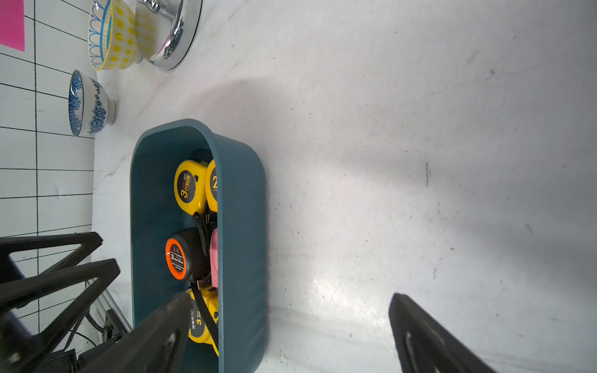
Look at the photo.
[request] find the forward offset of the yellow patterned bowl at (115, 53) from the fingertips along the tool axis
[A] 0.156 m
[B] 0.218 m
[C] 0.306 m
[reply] [C] 0.306 m
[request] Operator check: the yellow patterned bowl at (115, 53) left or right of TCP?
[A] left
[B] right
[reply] [A] left
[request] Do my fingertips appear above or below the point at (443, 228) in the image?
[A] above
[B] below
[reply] [B] below
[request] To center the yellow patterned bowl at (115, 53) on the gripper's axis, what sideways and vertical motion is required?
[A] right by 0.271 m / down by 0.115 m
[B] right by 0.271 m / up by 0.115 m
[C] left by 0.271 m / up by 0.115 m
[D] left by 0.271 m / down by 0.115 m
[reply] [C] left by 0.271 m / up by 0.115 m
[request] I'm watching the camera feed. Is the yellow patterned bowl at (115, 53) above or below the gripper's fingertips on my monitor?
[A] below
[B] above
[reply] [B] above
